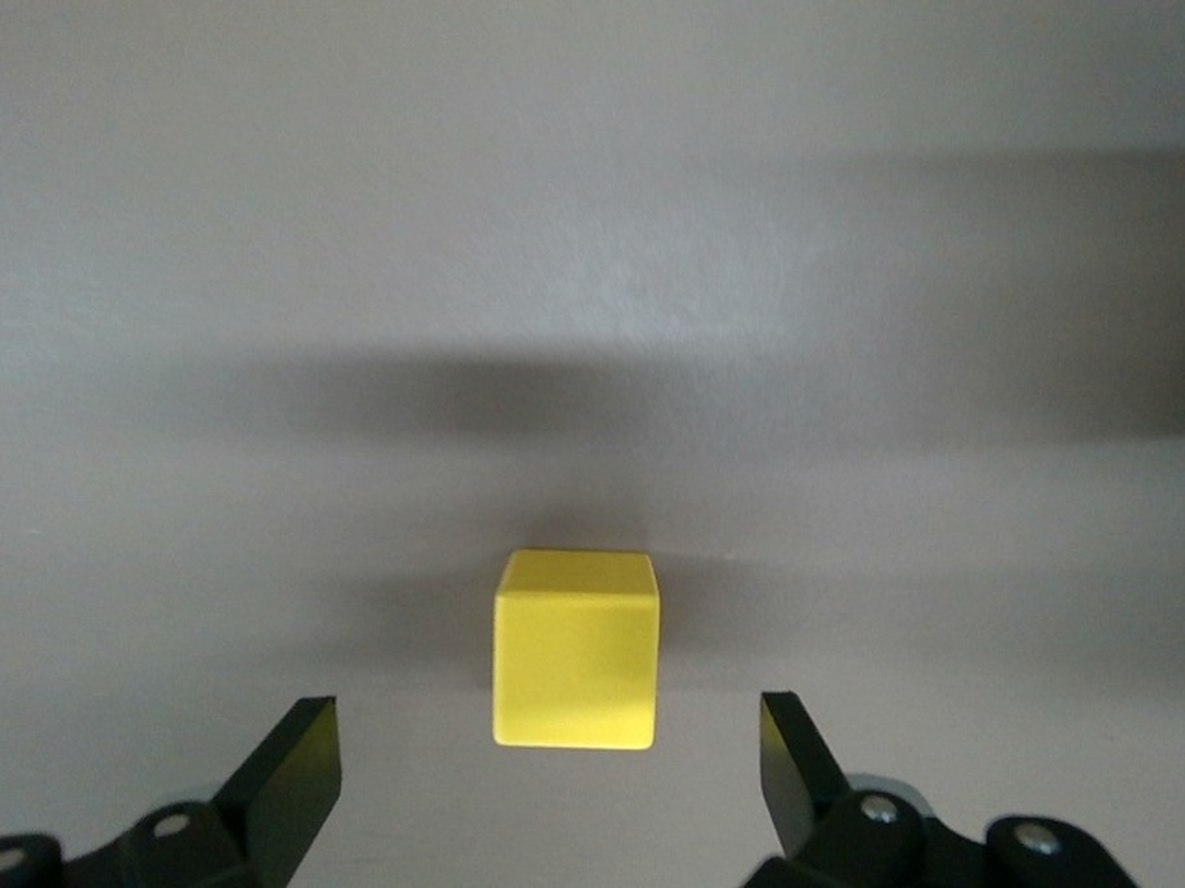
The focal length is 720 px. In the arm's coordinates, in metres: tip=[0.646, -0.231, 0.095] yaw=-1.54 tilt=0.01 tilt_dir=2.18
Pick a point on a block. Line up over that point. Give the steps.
Block: at (574, 648)
Where the gripper would land: (561, 622)
Error right in the picture ≈ 0.005 m
Error up in the picture ≈ -0.009 m
Picture right, in the arm's axes = (cos(yaw), sin(yaw)) = (cos(-1.54), sin(-1.54)) = (0.031, -1.000)
Picture up, in the arm's axes = (-sin(yaw), cos(yaw)) = (1.000, 0.031)
Move = error right × picture right + error up × picture up = 0.005 × (0.031, -1.000) + (-0.009) × (1.000, 0.031) = (-0.009, -0.005) m
New position = tip + move = (0.646, -0.231) + (-0.009, -0.005) = (0.637, -0.236) m
Distance to move = √((-0.009)² + (-0.005)²) = 0.010 m
Lined up already (within 0.02 m)? 0.010 < 0.02, so yes
